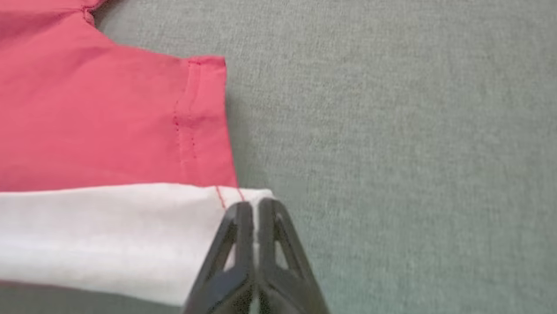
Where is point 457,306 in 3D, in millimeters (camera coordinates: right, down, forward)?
(67, 56, 164)

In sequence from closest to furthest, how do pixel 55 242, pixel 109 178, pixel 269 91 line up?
pixel 55 242 < pixel 109 178 < pixel 269 91

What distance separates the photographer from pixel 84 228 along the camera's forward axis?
13.7 cm

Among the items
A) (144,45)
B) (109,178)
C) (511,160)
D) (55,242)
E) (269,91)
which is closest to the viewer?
(55,242)

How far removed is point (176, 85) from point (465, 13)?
0.538 ft

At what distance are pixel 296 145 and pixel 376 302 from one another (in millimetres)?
76

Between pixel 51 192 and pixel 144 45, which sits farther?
pixel 144 45

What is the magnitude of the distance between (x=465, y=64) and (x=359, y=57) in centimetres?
5.3

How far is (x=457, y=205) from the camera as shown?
184 millimetres

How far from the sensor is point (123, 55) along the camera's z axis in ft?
0.667

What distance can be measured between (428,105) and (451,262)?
0.251 feet

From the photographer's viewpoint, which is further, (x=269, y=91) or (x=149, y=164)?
(x=269, y=91)

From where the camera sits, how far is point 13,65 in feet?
0.667

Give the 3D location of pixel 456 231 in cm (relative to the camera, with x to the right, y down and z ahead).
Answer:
(7.1, 3.0, 17.8)

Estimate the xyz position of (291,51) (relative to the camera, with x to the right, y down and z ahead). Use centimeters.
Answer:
(0.6, -5.5, 23.3)

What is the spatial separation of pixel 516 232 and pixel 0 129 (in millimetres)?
220

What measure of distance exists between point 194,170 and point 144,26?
0.125 m

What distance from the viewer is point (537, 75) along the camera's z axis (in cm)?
22.2

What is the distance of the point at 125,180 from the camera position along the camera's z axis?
0.158m

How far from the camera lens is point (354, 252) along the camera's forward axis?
0.175 m

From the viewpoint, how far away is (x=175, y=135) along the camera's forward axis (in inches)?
6.73

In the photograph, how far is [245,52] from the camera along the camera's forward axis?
23.3cm

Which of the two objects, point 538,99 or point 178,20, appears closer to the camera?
point 538,99
